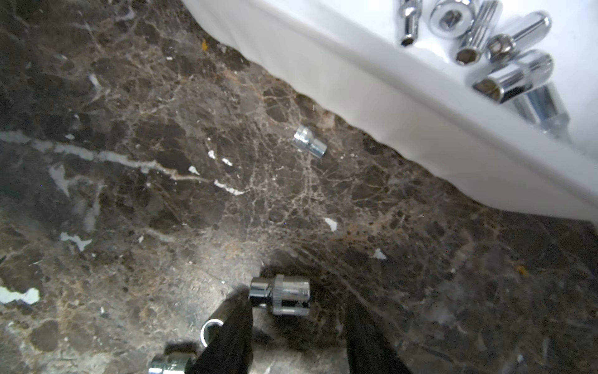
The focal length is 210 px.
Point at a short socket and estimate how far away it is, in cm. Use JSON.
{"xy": [453, 13], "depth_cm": 10.5}
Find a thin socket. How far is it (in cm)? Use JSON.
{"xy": [474, 42], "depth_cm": 10.3}
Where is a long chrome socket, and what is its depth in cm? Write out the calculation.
Pixel: (530, 29)
Edge pixels: (511, 25), (526, 49)
Apparent size = sqrt((526 - 511)**2 + (49 - 25)**2) = 28 px
Real size ~ 1.3 cm
Distance = focal length * real size / apparent size = 210 * 1.3 / 28 = 9.8 cm
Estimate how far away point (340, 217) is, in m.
0.111
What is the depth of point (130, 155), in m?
0.119
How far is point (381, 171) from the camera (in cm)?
11.1
